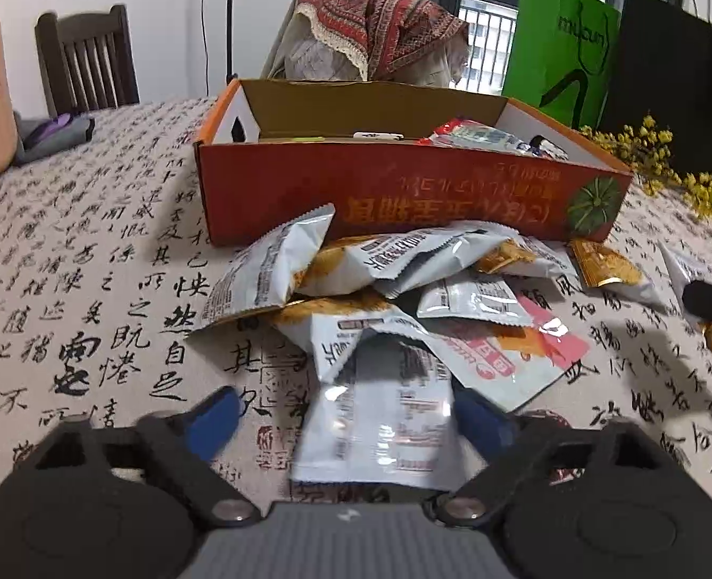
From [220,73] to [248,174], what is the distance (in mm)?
1635

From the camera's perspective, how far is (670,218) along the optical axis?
1.288 feet

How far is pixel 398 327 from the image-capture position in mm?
157

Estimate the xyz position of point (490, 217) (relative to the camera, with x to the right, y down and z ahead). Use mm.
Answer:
(95, -51, 266)

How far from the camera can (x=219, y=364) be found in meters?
0.18

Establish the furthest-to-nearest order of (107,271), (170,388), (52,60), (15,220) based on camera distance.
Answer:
1. (52,60)
2. (15,220)
3. (107,271)
4. (170,388)

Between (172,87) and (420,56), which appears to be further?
(172,87)

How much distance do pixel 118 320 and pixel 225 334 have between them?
64 millimetres

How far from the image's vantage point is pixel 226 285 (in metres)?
0.19

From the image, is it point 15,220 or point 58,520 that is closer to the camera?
point 58,520

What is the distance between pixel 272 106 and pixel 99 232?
0.769 feet

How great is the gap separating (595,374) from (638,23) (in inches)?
25.87

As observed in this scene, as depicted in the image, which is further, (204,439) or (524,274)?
(524,274)

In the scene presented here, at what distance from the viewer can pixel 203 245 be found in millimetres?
248

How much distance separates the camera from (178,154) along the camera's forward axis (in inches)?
14.77

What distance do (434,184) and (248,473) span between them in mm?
194

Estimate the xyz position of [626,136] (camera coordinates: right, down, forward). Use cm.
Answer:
(40.9, -23.2, 46.8)

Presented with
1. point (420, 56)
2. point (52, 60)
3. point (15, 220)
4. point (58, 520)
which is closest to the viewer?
point (58, 520)

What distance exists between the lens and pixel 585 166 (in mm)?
248

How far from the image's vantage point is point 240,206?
23.0cm

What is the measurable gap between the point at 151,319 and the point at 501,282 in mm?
194

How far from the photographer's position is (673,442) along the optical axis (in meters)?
0.15

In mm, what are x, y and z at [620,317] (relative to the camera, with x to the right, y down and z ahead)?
(180, 18, 228)
